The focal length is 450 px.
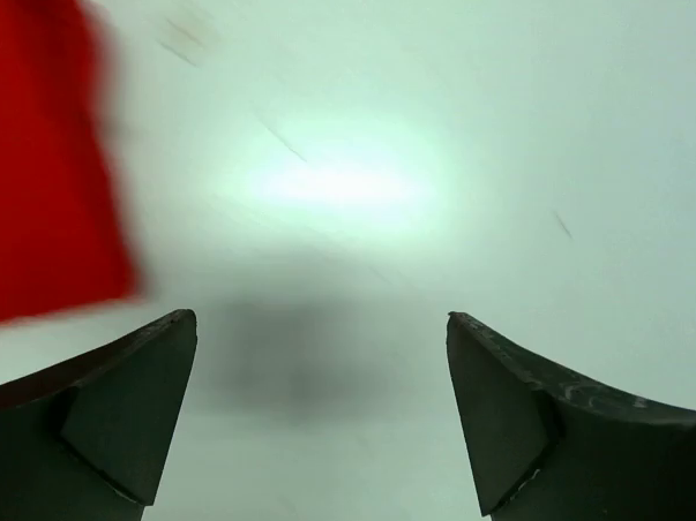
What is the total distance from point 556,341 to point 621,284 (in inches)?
2.26

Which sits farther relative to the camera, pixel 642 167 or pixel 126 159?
pixel 642 167

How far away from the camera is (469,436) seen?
126mm

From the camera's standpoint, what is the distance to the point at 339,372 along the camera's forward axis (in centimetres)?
28.7

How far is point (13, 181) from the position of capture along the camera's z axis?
241mm

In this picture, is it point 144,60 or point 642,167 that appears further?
point 642,167

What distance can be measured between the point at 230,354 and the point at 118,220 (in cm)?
10.5

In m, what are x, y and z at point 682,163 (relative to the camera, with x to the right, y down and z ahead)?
(0.219, -0.064, 0.301)

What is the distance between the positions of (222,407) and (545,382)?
23.7 centimetres

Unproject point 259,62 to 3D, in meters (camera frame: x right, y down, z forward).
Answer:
(-0.053, -0.118, 0.270)

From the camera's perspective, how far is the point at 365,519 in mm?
296

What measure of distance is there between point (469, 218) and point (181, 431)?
0.743 feet

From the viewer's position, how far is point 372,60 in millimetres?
277

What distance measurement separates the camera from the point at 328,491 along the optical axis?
293 millimetres

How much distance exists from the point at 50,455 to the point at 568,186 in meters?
0.303

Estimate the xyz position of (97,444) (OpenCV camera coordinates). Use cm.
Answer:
(-5.1, 3.7, 8.9)

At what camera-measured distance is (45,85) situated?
245mm

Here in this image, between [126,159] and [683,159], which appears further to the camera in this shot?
[683,159]

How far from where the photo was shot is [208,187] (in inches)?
10.70

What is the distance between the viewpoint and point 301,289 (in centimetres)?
28.1

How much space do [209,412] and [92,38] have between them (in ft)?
0.762
